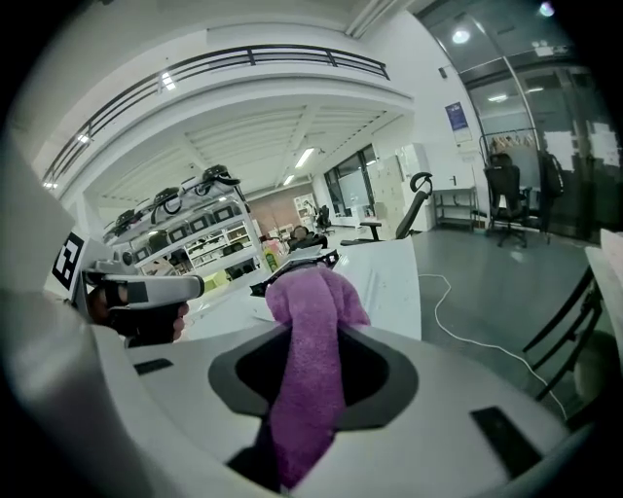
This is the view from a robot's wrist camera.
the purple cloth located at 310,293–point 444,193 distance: 3.27 m
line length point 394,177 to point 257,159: 3.22 m
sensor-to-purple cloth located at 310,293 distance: 0.09 m
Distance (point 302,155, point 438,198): 3.07 m
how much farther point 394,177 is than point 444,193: 0.56 m
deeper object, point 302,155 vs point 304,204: point 304,204
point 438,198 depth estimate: 2.23 m
